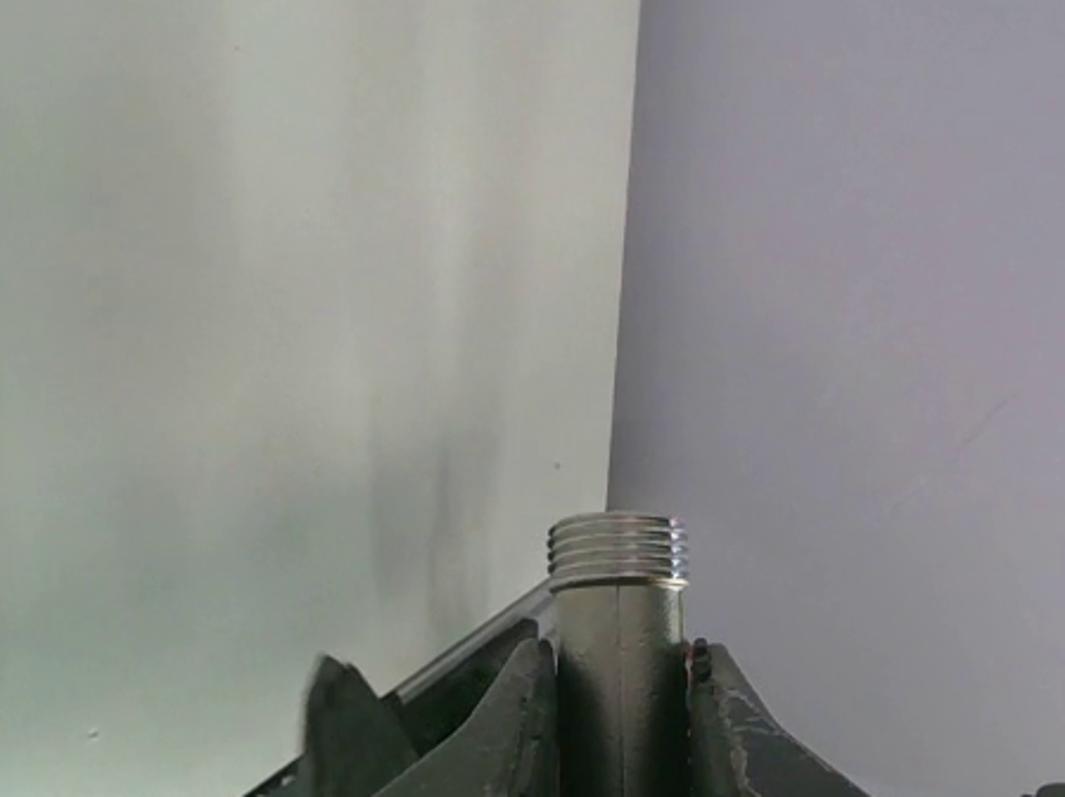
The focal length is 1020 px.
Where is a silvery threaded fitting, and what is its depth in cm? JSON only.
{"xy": [615, 551], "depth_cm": 13.2}
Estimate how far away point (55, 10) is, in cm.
30.9
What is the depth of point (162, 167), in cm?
36.0
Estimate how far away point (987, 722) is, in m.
0.852
